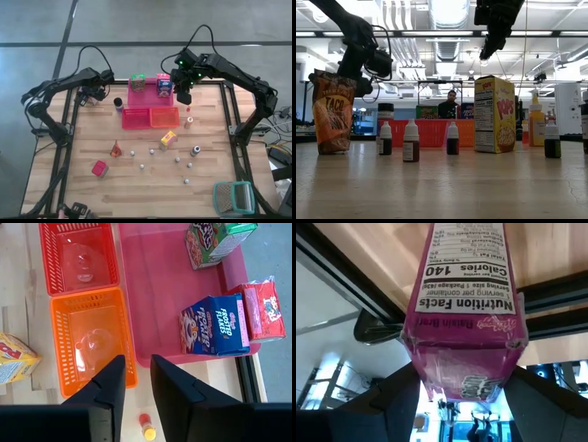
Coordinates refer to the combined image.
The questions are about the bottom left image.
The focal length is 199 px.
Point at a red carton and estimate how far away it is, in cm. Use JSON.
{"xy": [263, 308], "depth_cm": 22.7}
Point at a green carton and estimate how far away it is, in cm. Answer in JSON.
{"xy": [214, 241], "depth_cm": 27.8}
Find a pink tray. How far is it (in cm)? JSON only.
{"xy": [164, 295], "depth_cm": 36.0}
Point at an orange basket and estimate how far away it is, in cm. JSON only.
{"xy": [89, 338], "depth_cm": 34.9}
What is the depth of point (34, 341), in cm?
34.9
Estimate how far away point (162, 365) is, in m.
0.09
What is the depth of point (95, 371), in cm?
34.3
